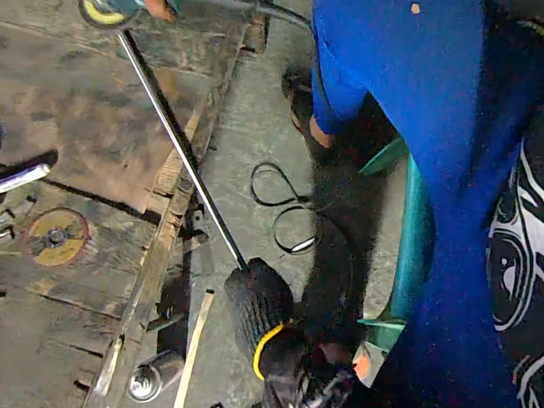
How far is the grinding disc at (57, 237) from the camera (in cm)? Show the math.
Edge pixels: (25, 236), (89, 236)
Actual span ≈ 7.7 cm
Span in pixels = 89 - 25 = 64 px
Focal length ≈ 370 px
Depth = focal length · actual span / span in pixels = 370 · 7.7 / 64 = 44.5 cm
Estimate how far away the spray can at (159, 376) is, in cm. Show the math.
Edge pixels: (129, 396), (180, 353)
Actual span ≈ 12.6 cm
Span in pixels = √((180 - 129)² + (396 - 353)²) = 67 px
Depth = focal length · actual span / span in pixels = 370 · 12.6 / 67 = 69.6 cm
